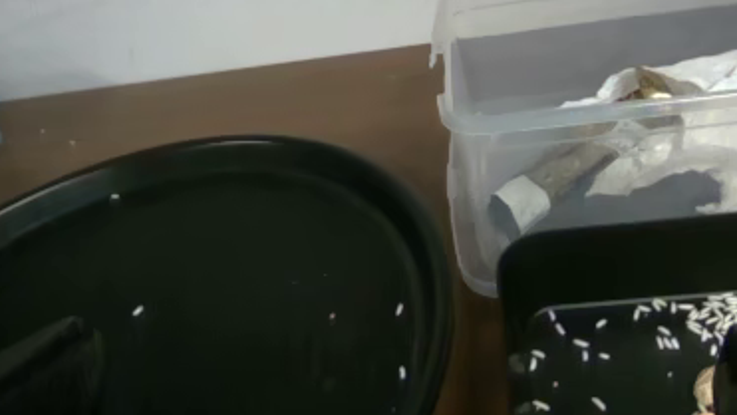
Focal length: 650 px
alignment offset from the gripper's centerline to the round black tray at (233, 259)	10.5 cm to the left, 16.6 cm down.
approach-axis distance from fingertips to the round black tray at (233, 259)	24.3 cm.
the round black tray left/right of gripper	Left.
